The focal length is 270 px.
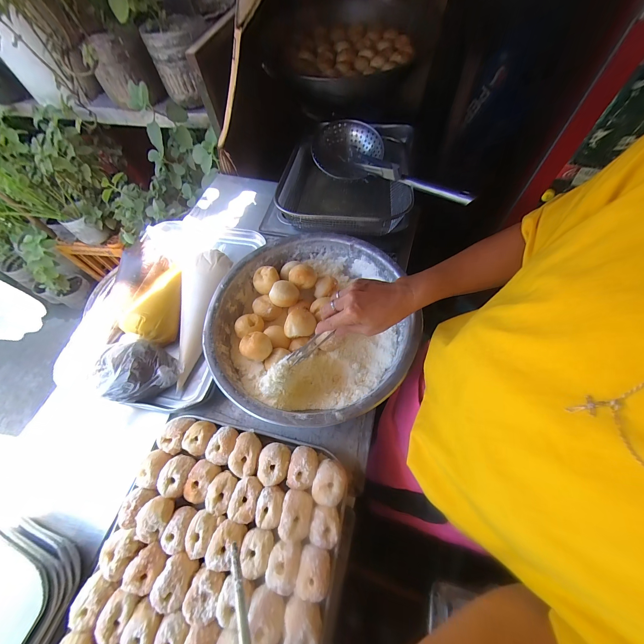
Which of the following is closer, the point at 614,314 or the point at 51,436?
the point at 614,314

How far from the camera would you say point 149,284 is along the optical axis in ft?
1.730

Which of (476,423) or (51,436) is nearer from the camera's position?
(476,423)

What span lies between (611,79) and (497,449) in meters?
0.770

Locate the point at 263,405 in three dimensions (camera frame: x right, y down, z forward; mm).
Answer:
(-83, 118, 384)

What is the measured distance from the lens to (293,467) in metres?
0.363

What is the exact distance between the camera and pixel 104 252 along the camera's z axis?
51.64 inches

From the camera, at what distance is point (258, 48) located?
58.0 centimetres

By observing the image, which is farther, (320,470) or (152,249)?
(152,249)

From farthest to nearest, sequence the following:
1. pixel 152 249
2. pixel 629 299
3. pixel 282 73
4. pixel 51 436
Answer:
pixel 282 73 > pixel 152 249 > pixel 51 436 > pixel 629 299

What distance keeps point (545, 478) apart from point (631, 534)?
41 mm

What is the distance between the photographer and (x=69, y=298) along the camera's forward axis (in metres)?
1.455

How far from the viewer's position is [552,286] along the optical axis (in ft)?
0.665

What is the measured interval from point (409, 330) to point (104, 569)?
50.0 centimetres

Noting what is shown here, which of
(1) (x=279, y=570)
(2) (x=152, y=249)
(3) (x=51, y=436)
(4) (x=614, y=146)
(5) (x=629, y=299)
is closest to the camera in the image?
(5) (x=629, y=299)

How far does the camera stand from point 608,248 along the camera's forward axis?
17.5 cm

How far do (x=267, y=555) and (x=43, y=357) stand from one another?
68.66 inches

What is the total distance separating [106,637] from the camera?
302 mm

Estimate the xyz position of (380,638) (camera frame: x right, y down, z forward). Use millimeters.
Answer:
(104, 560, 479)

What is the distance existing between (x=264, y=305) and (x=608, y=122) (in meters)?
0.929

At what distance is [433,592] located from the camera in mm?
323

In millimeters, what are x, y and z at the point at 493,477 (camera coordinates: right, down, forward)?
(135, 122, 213)

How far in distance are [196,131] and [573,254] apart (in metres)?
1.208
